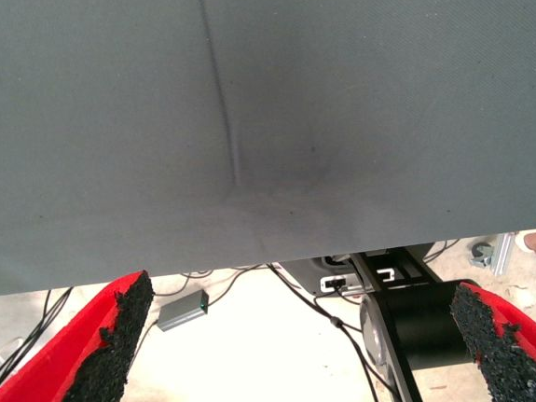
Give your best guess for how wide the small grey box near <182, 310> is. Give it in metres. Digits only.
0.10
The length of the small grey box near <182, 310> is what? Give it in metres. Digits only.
0.22
